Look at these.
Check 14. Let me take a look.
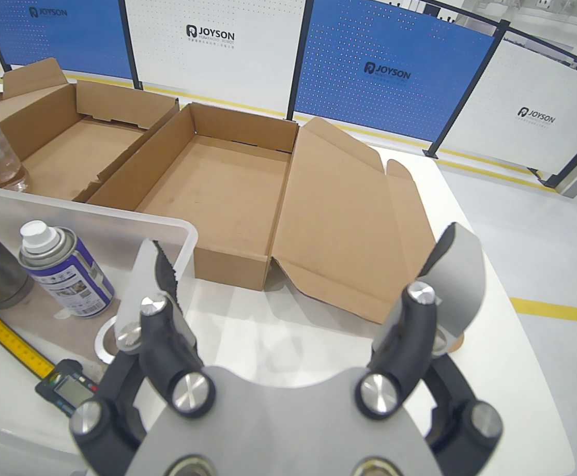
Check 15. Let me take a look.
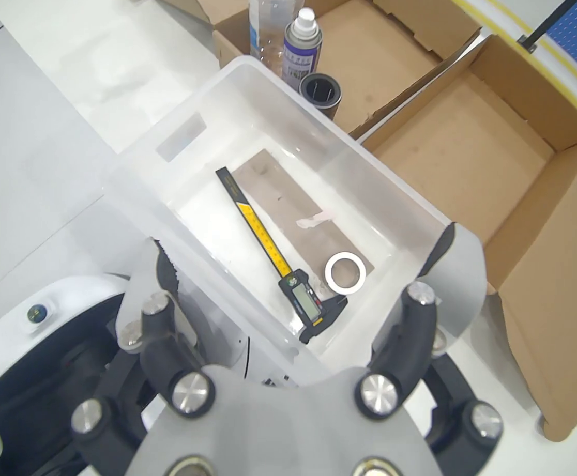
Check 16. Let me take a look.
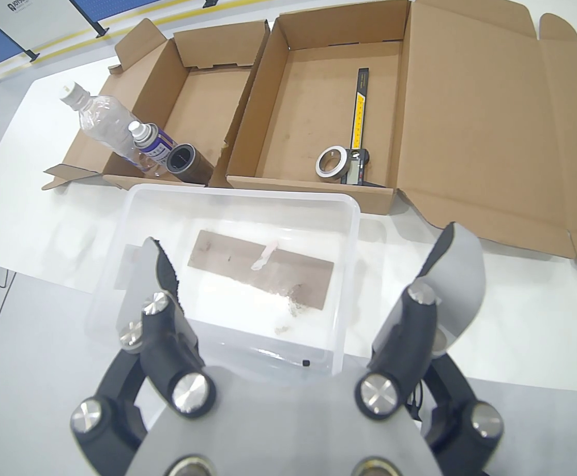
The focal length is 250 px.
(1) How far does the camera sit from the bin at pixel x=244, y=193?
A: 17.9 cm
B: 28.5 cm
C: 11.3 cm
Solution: B
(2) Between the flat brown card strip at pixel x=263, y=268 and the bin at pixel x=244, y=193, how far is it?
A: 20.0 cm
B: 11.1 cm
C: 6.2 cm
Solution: B
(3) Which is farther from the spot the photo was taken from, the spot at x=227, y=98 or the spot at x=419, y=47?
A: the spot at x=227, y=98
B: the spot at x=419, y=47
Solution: A
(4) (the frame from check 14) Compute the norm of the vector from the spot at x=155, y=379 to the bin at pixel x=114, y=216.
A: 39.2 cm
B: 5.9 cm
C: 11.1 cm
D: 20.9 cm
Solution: D
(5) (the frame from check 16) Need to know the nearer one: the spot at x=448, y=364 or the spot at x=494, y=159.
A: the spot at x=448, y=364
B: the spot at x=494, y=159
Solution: A
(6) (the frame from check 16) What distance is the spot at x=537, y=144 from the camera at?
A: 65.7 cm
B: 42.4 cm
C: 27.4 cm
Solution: C
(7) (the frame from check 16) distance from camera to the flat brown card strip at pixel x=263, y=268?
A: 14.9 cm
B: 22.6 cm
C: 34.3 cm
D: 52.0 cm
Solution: C
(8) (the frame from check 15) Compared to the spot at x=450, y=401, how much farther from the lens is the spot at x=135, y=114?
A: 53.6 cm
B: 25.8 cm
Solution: B
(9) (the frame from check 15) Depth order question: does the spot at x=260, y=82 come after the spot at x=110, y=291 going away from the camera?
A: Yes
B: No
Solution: B
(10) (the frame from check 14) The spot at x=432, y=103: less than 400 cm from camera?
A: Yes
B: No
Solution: A
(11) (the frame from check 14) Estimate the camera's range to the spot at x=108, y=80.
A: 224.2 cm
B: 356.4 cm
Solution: A
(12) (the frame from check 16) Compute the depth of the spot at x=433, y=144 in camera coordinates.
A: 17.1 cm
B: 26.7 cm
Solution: B
